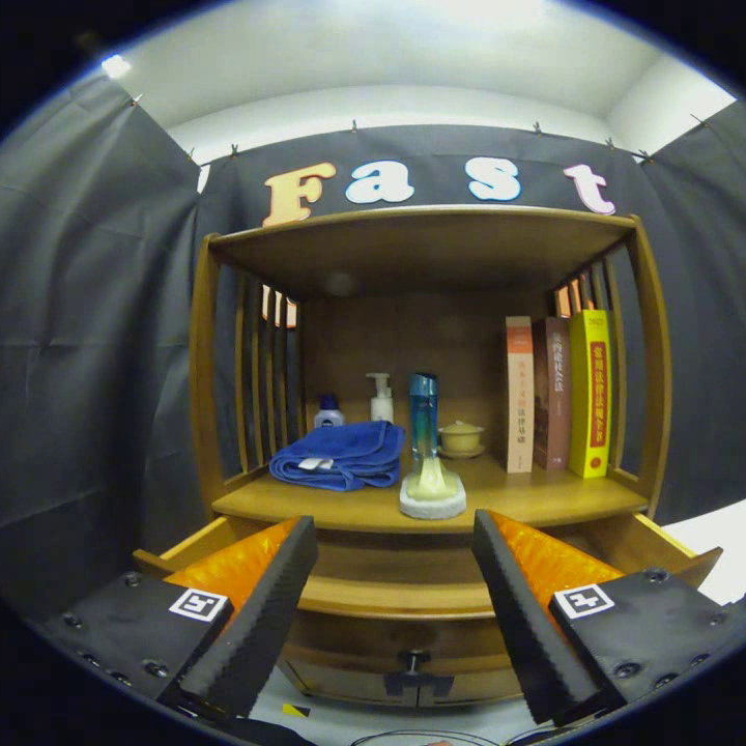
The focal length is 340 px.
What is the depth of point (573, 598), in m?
0.06
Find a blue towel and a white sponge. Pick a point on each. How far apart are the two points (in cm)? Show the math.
Blue towel: pixel (362, 447), depth ≈ 50.0 cm
White sponge: pixel (421, 509), depth ≈ 35.3 cm
Difference in the image plane ≈ 9.3 cm
Depth difference = 50.0 − 35.3 = 14.7 cm
Straight-line distance = √(difference in the image plane² + depth difference²) = √(9.3² + 14.7²) = 17.4 cm
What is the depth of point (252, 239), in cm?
39.3
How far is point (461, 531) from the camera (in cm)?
33.4
